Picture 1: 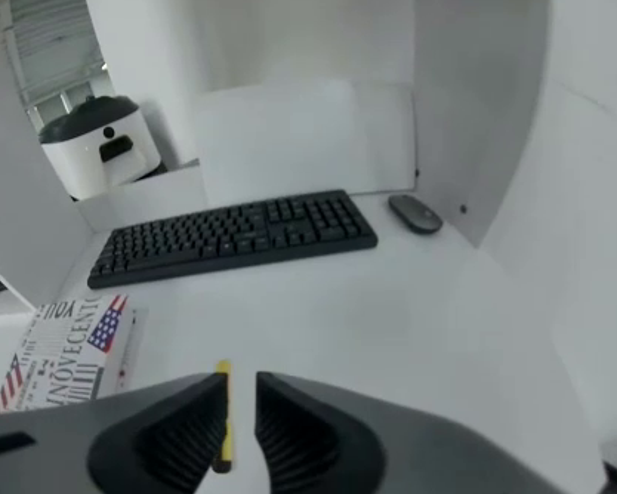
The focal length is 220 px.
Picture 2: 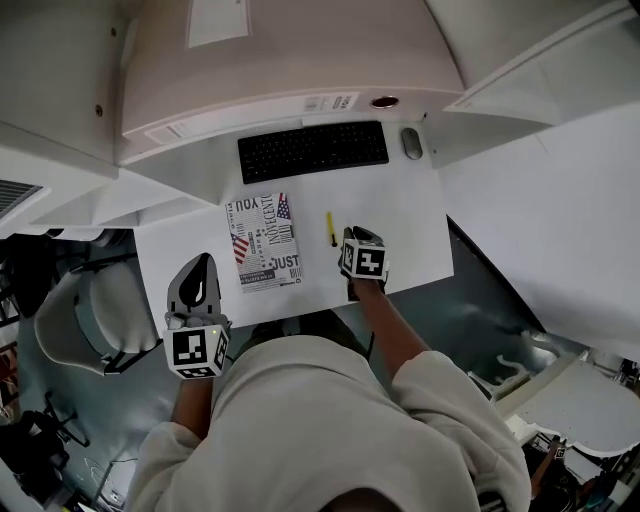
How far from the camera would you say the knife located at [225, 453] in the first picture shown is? 12.6 centimetres
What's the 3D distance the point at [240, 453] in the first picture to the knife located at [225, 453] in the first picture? 1.3 centimetres
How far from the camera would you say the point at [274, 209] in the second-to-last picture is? 34.3 centimetres
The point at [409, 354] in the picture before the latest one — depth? 20.8 centimetres
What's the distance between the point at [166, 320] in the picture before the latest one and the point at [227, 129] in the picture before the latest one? 30.6 centimetres
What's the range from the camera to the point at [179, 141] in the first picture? 95.8 centimetres
